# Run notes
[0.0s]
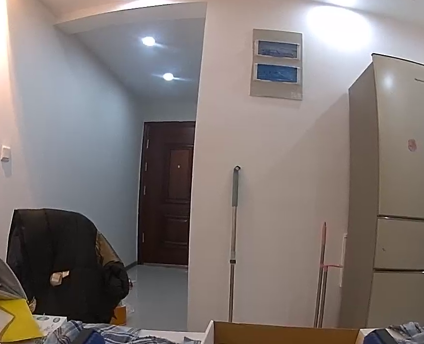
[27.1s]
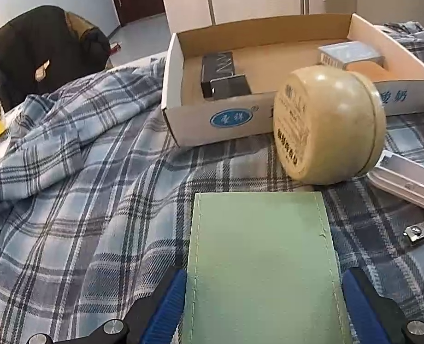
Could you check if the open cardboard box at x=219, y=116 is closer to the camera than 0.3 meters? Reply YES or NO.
YES

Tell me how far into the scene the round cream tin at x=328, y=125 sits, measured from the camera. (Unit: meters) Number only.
0.13

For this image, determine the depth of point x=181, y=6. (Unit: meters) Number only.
1.46

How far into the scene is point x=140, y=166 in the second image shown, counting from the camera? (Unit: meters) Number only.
0.23

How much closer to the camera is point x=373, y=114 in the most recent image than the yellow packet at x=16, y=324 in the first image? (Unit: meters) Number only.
0.23

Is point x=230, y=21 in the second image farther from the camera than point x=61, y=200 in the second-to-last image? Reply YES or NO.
NO

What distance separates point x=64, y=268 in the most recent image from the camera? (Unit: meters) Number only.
0.17

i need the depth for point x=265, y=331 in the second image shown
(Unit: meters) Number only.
0.10

